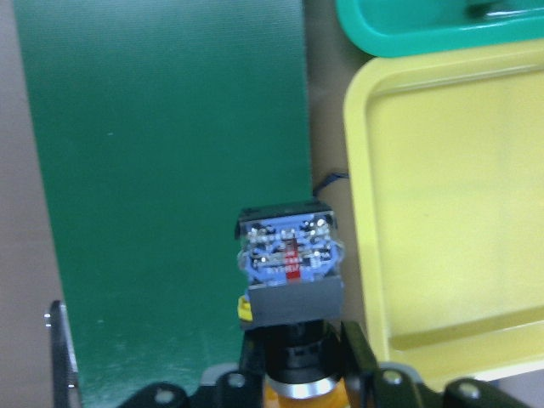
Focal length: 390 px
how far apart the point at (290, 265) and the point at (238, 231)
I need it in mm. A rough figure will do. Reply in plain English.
They're about 23 mm apart.

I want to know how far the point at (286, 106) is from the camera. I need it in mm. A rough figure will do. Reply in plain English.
Depth: 217 mm.

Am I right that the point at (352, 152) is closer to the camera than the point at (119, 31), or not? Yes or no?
no

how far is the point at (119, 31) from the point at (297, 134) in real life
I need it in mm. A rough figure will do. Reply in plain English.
Around 107 mm, point to point.

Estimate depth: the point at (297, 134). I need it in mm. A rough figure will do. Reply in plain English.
The point at (297, 134) sits about 221 mm away.

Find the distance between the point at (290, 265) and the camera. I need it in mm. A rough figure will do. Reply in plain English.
Approximately 138 mm.

